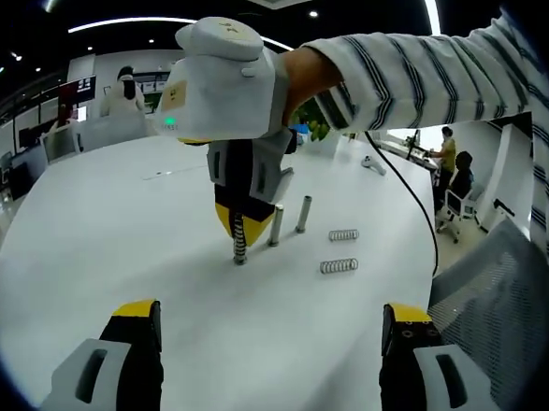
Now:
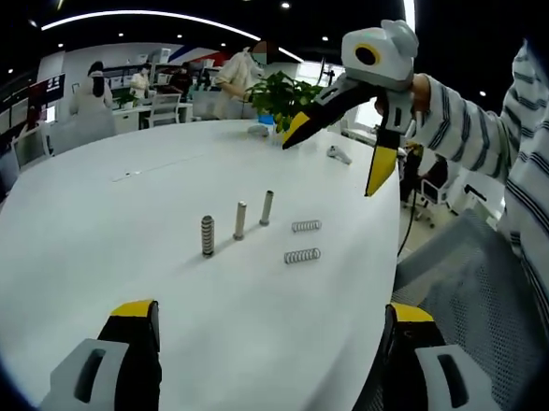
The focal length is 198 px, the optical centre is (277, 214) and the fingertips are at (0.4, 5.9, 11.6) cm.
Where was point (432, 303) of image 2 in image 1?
[467, 319]
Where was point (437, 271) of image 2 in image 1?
[473, 287]
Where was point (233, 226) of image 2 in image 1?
[268, 231]
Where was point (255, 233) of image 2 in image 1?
[291, 240]
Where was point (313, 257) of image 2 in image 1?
[350, 268]
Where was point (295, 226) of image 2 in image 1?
[332, 235]
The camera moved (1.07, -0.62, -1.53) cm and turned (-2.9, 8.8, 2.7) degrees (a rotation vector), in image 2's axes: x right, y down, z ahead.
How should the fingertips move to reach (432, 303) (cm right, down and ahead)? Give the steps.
Match in image 1: (467, 319)
Lens distortion: too large to triangulate
Depth ≈ 19.0 cm
Right of the camera ≈ 21.5 cm
Down from the camera ≈ 12.2 cm
Offset = (right, down, depth) - fingertips = (21.5, 12.2, 19.0) - (0.4, 5.9, 11.6) = (21.1, 6.3, 7.4) cm
Is that point where the fingertips would close? no
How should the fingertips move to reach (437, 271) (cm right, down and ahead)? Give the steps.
Match in image 1: (473, 287)
Lens distortion: too large to triangulate
Depth ≈ 22.1 cm
Right of the camera ≈ 24.5 cm
Down from the camera ≈ 8.7 cm
Offset = (right, down, depth) - fingertips = (24.5, 8.7, 22.1) - (0.4, 5.9, 11.6) = (24.1, 2.8, 10.5) cm
Is that point where the fingertips would close? no
